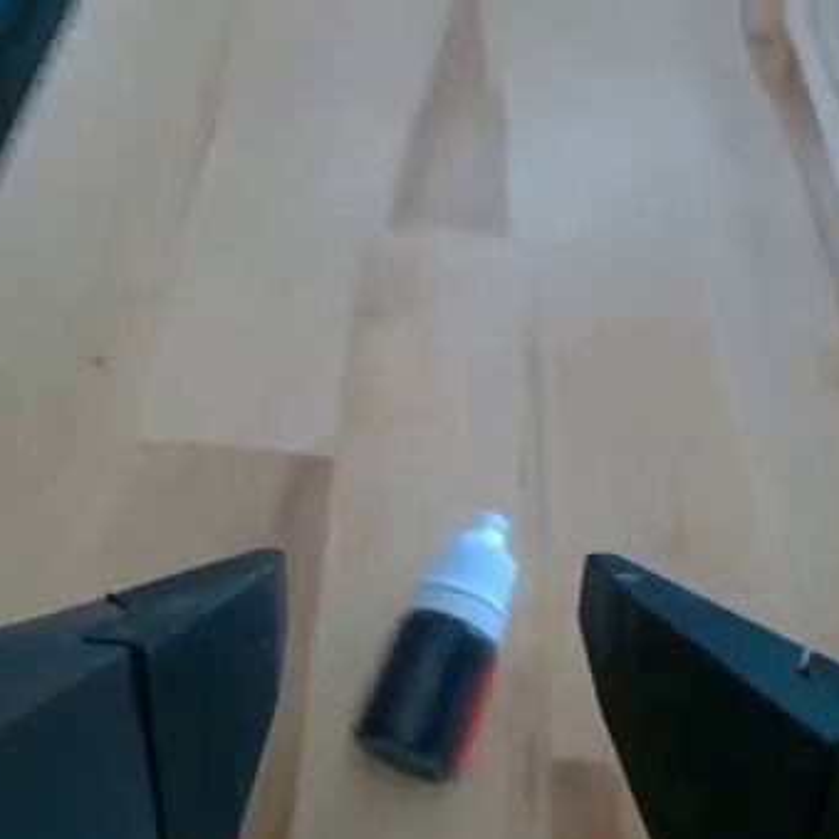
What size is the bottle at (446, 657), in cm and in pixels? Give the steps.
Actual size ≈ 5.1 cm
Opposite edges: (399, 768), (506, 521)
Size in pixels = √((506 - 399)² + (768 - 521)²) = 269 px
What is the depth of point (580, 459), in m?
0.17
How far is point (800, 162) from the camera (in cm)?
22.5
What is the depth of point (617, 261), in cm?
20.0
